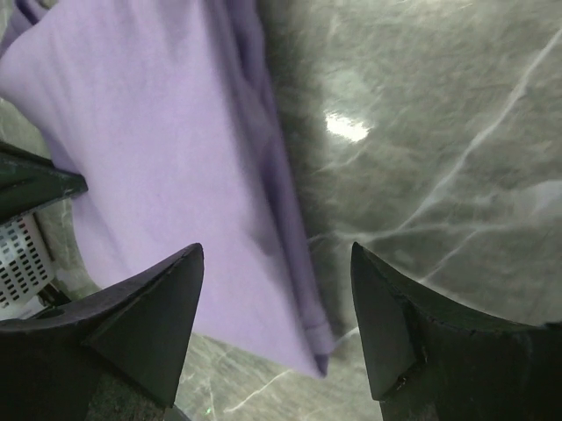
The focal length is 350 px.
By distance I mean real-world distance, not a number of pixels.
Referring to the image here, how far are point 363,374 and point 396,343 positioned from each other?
12.6 cm

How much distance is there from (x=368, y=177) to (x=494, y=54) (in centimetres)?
5.9

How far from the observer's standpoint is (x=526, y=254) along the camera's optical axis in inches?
4.57

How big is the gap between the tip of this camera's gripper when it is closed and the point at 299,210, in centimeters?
2.3

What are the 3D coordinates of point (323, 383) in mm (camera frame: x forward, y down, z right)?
(221, 113, 23)

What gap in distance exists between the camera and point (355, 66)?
0.407 ft

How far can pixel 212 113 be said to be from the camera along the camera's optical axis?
0.137 m

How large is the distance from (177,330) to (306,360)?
90mm

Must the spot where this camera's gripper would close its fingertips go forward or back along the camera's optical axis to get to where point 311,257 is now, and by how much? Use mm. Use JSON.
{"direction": "forward", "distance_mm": 29}

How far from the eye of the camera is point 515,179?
0.109 meters

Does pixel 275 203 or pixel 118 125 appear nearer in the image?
pixel 275 203

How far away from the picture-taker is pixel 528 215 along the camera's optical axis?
0.363 feet

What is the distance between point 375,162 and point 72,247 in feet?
1.394

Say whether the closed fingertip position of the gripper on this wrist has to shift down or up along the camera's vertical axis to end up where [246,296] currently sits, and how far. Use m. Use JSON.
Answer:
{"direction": "down", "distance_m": 0.028}

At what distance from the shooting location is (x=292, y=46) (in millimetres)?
135

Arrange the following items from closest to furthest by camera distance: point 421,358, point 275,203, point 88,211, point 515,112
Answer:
point 421,358 → point 515,112 → point 275,203 → point 88,211

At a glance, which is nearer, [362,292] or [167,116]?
[362,292]

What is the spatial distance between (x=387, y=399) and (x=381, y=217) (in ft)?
0.234

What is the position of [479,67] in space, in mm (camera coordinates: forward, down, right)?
(102, -42, 57)

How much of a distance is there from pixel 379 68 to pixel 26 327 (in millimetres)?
120

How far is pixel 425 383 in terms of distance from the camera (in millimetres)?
67

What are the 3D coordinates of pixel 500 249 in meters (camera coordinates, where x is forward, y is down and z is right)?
(0.121, 0.014, 0.075)

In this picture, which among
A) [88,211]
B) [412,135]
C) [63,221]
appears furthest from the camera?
[63,221]

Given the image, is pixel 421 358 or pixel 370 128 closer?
pixel 421 358

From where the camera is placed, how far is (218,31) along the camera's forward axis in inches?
4.75

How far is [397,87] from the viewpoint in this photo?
118 millimetres

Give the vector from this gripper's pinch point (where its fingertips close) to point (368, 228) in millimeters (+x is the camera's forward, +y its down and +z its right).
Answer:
(1, -10, 40)
